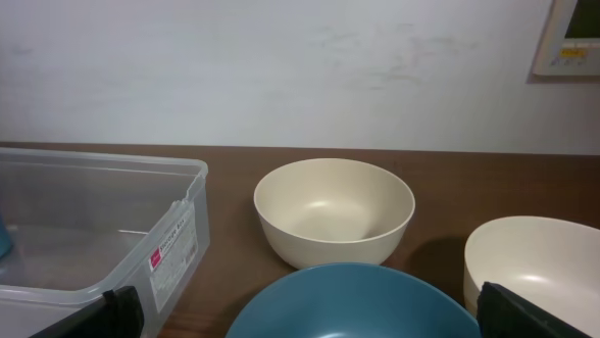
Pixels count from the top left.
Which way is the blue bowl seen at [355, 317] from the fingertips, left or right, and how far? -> 4.3 centimetres right
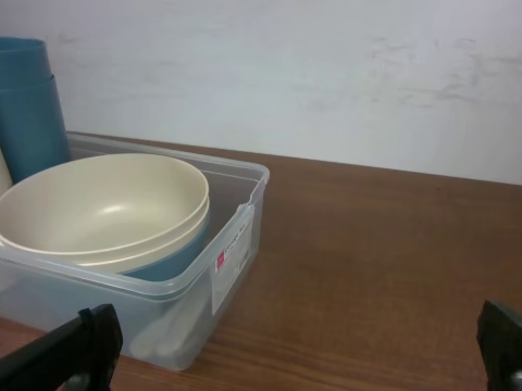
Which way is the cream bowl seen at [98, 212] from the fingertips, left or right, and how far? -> 20.7 centimetres left
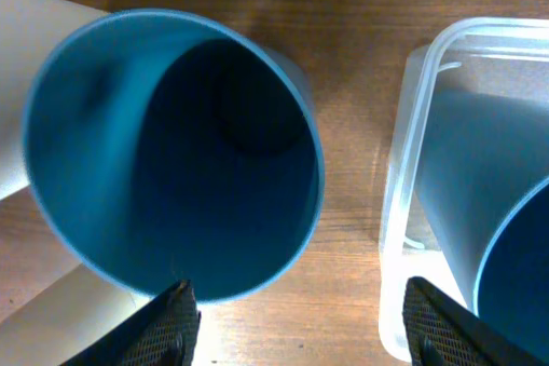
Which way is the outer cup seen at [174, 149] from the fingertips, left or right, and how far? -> 7.0 centimetres left
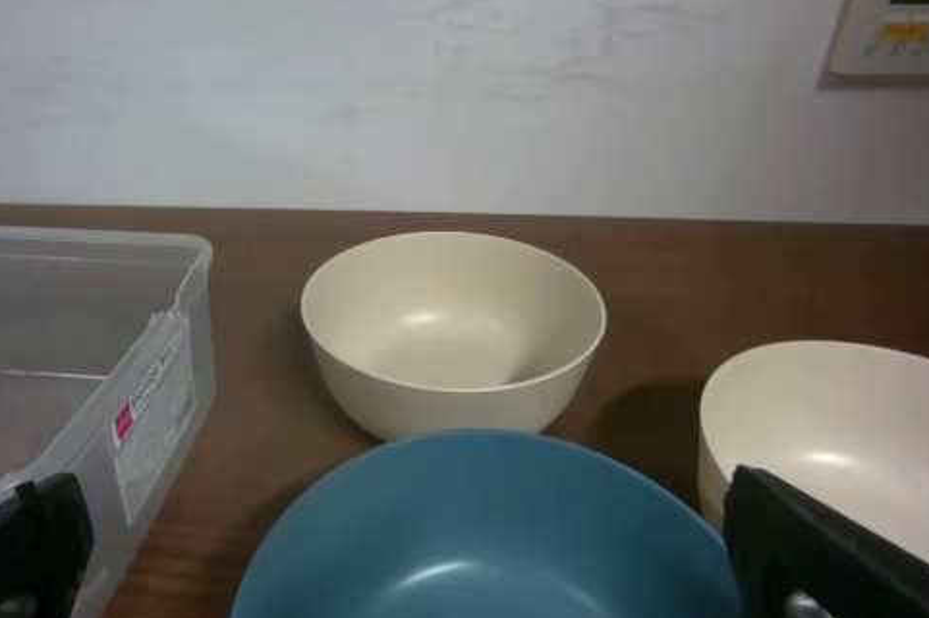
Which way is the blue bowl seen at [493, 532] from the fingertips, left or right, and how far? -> 4.3 centimetres right
